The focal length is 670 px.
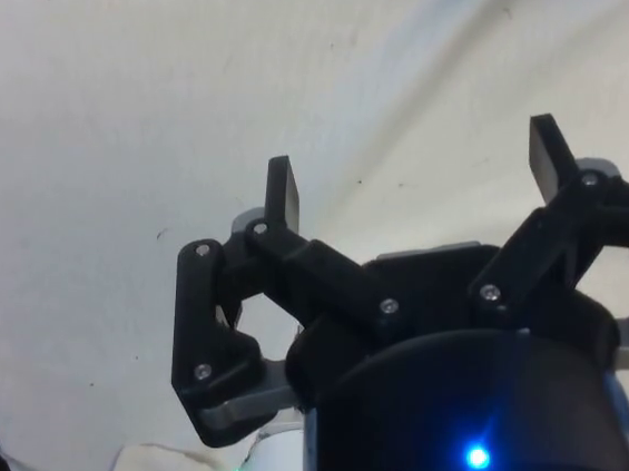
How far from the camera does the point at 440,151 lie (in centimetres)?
59.6

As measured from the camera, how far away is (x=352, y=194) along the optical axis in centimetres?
61.4

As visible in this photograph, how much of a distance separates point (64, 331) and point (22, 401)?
0.119m

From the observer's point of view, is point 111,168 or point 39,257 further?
point 39,257

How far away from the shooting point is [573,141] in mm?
601

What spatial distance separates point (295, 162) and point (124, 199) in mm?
156

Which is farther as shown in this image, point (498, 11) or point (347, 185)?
point (347, 185)

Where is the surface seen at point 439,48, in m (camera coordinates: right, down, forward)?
(0.099, -0.148, 0.542)

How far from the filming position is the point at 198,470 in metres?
0.823

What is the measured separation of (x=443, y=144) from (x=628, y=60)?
161 mm

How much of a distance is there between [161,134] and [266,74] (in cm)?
10.2

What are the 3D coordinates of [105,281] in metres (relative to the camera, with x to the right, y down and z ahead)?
(-0.201, 0.044, 0.653)

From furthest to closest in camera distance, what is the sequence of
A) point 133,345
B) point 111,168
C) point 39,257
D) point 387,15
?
point 133,345
point 39,257
point 111,168
point 387,15

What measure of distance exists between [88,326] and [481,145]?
0.420 m

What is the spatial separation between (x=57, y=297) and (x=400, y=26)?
1.338 ft

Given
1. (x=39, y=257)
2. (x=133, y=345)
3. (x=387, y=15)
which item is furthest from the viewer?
(x=133, y=345)

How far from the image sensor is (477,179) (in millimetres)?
616

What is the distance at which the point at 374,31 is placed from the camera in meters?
0.531

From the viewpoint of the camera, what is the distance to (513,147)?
0.599 m

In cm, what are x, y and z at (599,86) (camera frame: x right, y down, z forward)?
(23.9, -12.5, 57.3)

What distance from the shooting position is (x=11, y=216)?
1.983 ft

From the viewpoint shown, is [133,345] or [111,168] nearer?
[111,168]

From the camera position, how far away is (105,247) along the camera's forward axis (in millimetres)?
630
